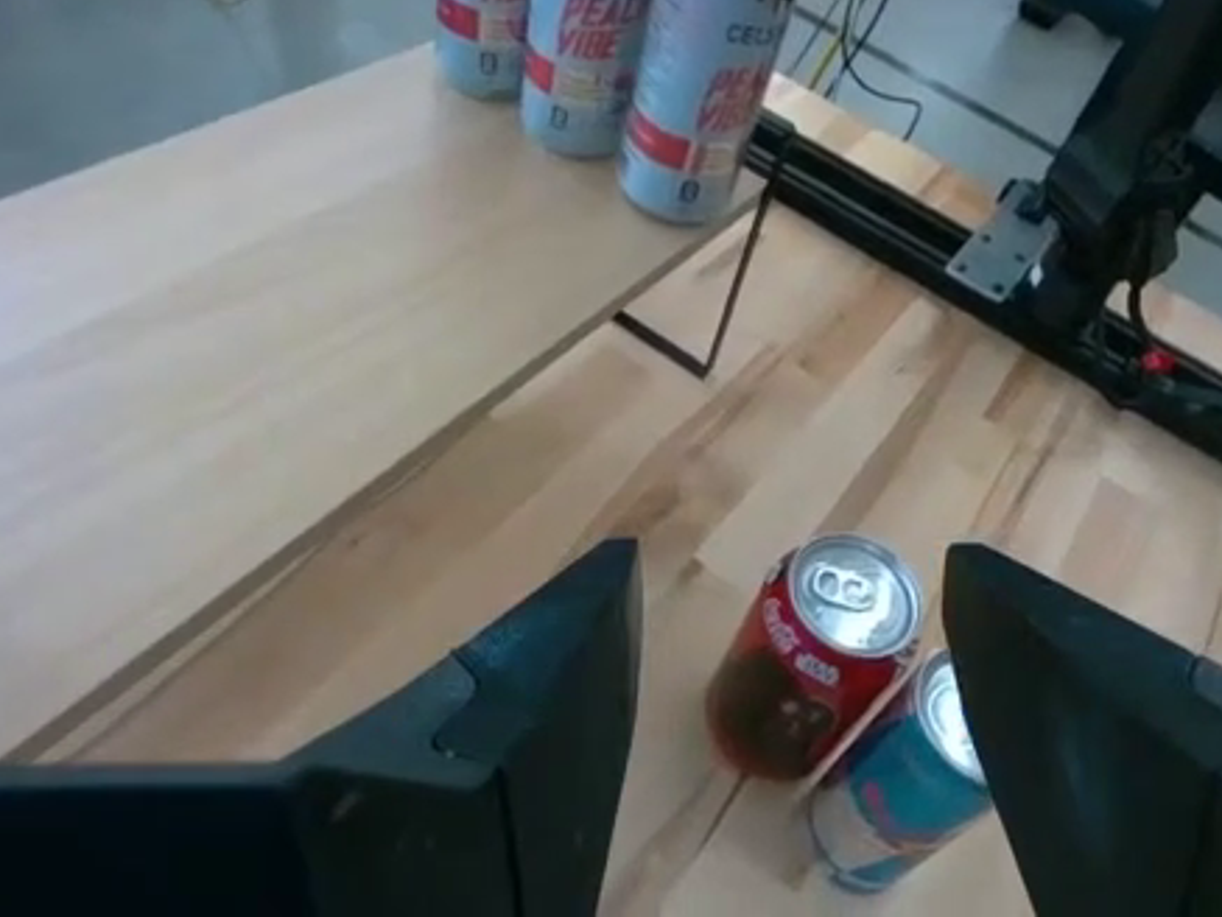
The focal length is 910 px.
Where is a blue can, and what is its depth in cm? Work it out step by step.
Location: (901, 784)
Opposite edges: (859, 740), (964, 831)
Span in the image = √((964 - 859)² + (831 - 740)²) = 139 px
Physical span ≈ 4.9 cm
Depth = focal length · physical span / span in the image = 910 · 4.9 / 139 = 32.1 cm
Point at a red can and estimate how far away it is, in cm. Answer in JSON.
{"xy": [815, 652], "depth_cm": 33.5}
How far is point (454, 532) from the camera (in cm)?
46.5
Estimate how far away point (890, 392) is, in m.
0.612
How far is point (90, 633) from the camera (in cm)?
25.0
